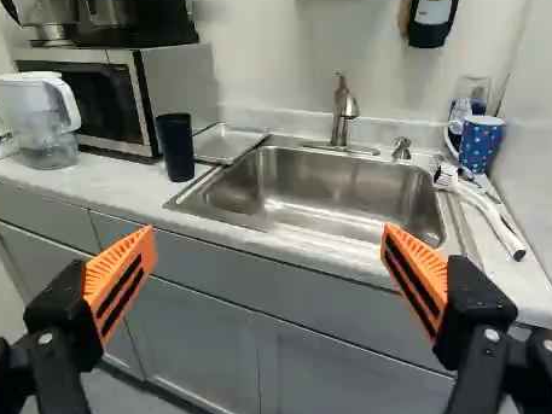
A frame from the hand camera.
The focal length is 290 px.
Who is nearer to the camera, the tray or the dark cup? the dark cup
To grasp the dark cup, what opening width is needed? Use centimetres. around 7.6 centimeters
How long is the dark cup? Use centimetres. around 17.7 centimeters
